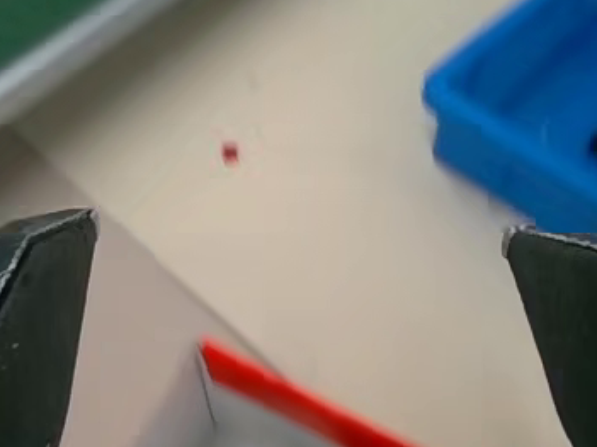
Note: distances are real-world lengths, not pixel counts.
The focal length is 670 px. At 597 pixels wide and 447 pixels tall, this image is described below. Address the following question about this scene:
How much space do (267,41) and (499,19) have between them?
15.1 cm

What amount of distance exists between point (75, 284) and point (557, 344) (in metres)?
0.065

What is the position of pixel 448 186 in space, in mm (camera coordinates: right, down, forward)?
(83, -21, 381)

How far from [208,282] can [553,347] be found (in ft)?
0.872

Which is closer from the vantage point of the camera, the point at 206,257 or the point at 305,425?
the point at 305,425

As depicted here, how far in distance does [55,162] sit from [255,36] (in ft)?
0.528

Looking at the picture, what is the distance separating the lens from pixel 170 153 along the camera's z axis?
0.395 metres

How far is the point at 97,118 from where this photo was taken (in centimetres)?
41.0

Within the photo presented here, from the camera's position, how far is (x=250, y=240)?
36.2cm

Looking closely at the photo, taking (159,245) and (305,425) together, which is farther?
(159,245)

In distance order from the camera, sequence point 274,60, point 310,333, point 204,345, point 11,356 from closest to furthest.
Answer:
point 11,356 → point 204,345 → point 310,333 → point 274,60

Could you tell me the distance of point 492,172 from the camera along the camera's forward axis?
0.353m

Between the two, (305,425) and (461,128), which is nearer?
(305,425)

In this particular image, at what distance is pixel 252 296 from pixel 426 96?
137 mm

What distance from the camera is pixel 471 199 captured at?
0.375 m

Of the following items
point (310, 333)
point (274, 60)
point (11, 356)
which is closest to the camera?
point (11, 356)

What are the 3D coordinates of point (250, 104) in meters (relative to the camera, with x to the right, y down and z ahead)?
(-0.030, -0.075, 0.420)

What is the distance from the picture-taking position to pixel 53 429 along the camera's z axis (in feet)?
0.261

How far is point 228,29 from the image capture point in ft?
1.510

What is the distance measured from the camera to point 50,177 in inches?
14.98

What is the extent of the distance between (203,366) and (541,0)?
29.7 cm

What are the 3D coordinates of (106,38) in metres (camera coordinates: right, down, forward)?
(-0.109, -0.106, 0.376)

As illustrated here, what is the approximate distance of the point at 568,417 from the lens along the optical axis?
0.090 meters
